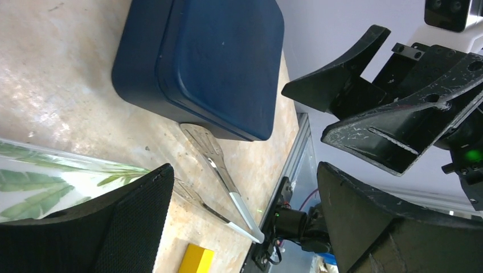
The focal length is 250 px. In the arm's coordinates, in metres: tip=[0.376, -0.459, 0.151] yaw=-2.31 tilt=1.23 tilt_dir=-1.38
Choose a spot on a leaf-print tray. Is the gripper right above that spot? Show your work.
Leaf-print tray: at (52, 179)
Where the gripper would land: (119, 157)
Error right in the image ≈ -0.052 m
Error up in the image ≈ -0.011 m
Image right, in the arm's axes = (cos(yaw), sin(yaw)) = (cos(-2.31), sin(-2.31)) = (-0.674, -0.739)
Image up, in the arm's axes = (-sin(yaw), cos(yaw)) = (0.739, -0.674)
Move = error right × image right + error up × image up = -0.052 × (-0.674, -0.739) + (-0.011) × (0.739, -0.674) = (0.027, 0.046) m
Goal = tip + move = (0.376, -0.459) + (0.027, 0.046) = (0.403, -0.413) m
Distance to move = √(0.027² + 0.046²) = 0.053 m
Lined up (within 0.02 m)? 0.053 ≥ 0.02, so no
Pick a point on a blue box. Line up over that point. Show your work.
Blue box: at (196, 62)
Where the gripper would land: (119, 157)
Error right in the image ≈ 0.018 m
Error up in the image ≈ 0.076 m
Image right, in the arm's axes = (cos(yaw), sin(yaw)) = (cos(-2.31), sin(-2.31)) = (-0.674, -0.739)
Image up, in the arm's axes = (-sin(yaw), cos(yaw)) = (0.739, -0.674)
Move = error right × image right + error up × image up = 0.018 × (-0.674, -0.739) + 0.076 × (0.739, -0.674) = (0.044, -0.065) m
Goal = tip + move = (0.376, -0.459) + (0.044, -0.065) = (0.420, -0.524) m
Distance to move = √(0.044² + (-0.065)²) = 0.078 m
Lined up before moving (within 0.02 m)? 0.078 ≥ 0.02, so no
